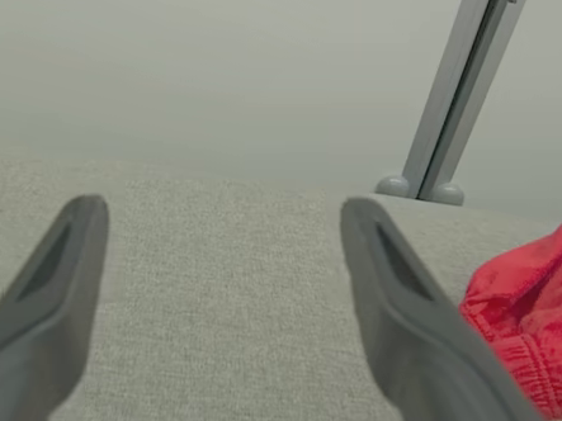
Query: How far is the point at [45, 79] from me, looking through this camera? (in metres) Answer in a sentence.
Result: The distance from the camera to the point at [45, 79] is 0.683 metres.
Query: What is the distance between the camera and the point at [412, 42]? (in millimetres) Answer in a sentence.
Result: From the lens, the point at [412, 42] is about 684 millimetres away.
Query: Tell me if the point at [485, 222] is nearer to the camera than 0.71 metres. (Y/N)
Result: Y.
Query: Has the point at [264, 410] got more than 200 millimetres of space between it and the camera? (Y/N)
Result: Y.
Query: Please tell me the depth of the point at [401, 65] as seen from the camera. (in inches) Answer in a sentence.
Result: The distance between the lens and the point at [401, 65] is 27.5 inches.
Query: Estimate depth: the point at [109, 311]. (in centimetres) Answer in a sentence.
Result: The point at [109, 311] lies at roughly 29.3 centimetres from the camera.
